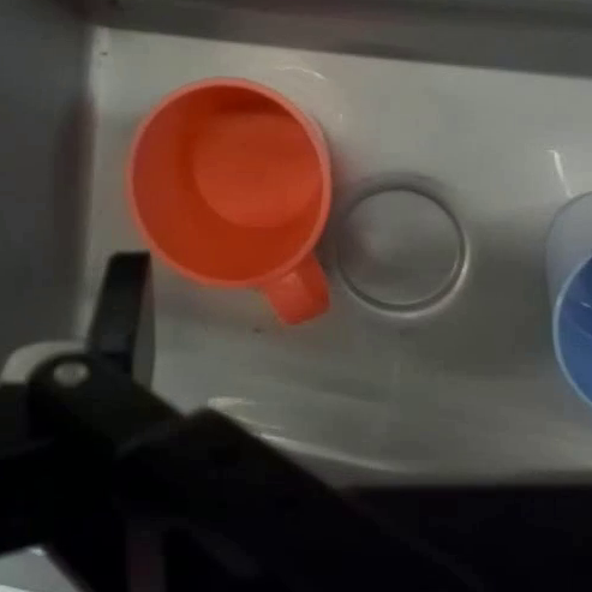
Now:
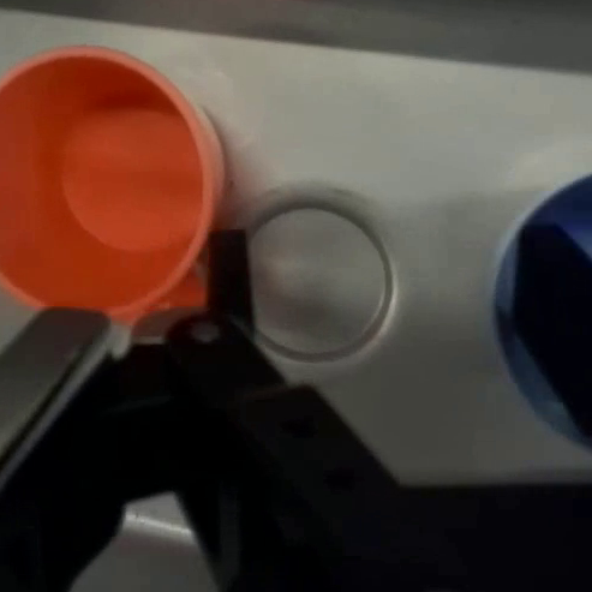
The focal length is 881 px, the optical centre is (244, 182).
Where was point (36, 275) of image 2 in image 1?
[189, 253]
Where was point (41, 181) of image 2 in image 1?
[181, 175]
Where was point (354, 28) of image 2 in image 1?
[434, 45]
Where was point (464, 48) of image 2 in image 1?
[524, 62]
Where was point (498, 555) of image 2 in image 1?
on the gripper
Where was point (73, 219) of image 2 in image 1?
[204, 202]
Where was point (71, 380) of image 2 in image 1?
on the gripper
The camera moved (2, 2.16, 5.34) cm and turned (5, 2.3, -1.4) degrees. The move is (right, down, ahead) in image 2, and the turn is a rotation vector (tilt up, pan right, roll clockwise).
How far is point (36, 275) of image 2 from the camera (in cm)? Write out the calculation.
In image 1: (189, 253)
Lens distortion: small
Corrected for the turn = (189, 253) rotated by (-5, -2.3, 1.4) degrees = (150, 330)
Parallax in x = 150 - 36 = 114 px
Pixels from centre = 150 - 244 = -94 px
Depth = (focal length * move right - pixels from centre * move ahead) / parallax = (881 * 2 - (-94) * 5.34) / 114 = (1762 - (-501.96)) / 114 = 2263.96 / 114 = 19.9 cm
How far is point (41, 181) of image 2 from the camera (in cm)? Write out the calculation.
In image 1: (181, 175)
Lens distortion: small
Corrected for the turn = (181, 175) rotated by (-5, -2.3, 1.4) degrees = (144, 250)
Parallax in x = 144 - 41 = 103 px
Pixels from centre = 144 - 244 = -100 px
Depth = (focal length * move right - pixels from centre * move ahead) / parallax = (881 * 2 - (-100) * 5.34) / 103 = (1762 - (-534)) / 103 = 2296 / 103 = 22.3 cm
